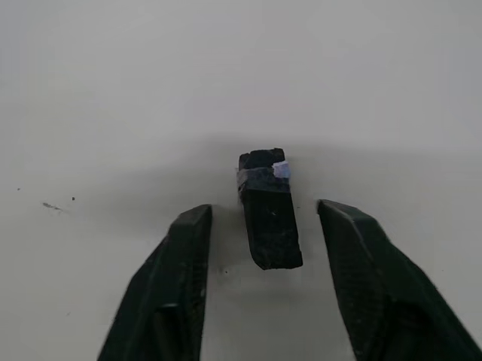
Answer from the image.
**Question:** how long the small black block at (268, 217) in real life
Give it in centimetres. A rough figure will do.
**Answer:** 4 centimetres

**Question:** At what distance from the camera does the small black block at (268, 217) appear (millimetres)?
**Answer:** 94 millimetres

